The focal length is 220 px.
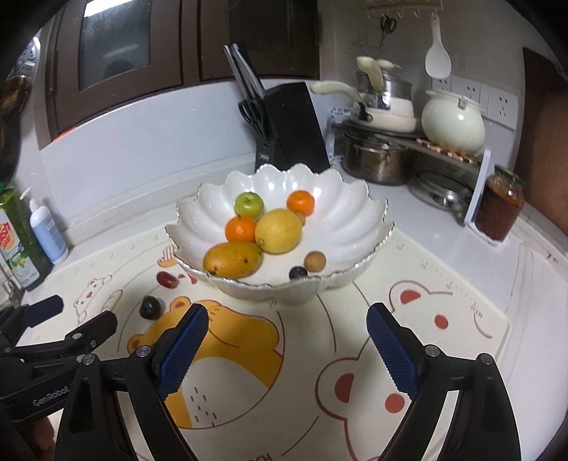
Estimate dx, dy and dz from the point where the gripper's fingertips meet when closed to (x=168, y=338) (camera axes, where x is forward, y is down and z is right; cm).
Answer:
(-5.3, 0.3, -5.1)

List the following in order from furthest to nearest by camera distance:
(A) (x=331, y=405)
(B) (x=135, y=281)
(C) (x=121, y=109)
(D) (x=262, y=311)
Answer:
(C) (x=121, y=109)
(B) (x=135, y=281)
(D) (x=262, y=311)
(A) (x=331, y=405)

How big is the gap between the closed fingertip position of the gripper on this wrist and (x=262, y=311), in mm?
109

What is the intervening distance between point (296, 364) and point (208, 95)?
1.653ft

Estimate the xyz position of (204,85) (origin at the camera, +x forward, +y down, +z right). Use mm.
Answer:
(353, -337, -177)

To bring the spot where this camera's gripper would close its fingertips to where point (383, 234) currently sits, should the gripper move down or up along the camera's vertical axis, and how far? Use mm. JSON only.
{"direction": "up", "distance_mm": 47}

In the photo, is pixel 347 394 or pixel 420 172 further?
pixel 420 172

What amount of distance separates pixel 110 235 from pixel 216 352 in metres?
0.37

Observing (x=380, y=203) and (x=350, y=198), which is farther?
(x=350, y=198)

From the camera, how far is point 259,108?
345mm

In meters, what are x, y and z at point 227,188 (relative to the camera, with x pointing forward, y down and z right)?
(0.358, -0.095, -0.103)

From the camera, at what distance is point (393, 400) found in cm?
13.9

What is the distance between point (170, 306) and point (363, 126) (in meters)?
0.52

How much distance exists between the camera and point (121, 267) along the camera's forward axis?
28.2 centimetres

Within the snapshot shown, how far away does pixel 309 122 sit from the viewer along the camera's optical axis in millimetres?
409

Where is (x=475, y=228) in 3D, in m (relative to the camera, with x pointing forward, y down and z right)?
(0.338, -0.033, 0.401)

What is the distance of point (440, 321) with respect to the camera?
0.646ft

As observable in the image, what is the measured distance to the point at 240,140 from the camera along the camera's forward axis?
473mm

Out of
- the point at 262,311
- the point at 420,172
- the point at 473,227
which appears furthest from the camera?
the point at 420,172

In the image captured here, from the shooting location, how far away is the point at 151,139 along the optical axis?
35.8 cm

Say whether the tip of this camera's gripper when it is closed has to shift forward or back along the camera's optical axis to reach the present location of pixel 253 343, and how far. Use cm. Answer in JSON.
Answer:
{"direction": "forward", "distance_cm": 6.8}

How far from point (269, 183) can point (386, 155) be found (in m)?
0.28

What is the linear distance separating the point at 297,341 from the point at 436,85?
67.2cm

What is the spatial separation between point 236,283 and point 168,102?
419mm

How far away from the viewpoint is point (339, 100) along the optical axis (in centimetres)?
48.1

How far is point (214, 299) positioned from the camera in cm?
24.1

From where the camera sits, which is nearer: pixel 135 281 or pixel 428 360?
pixel 428 360
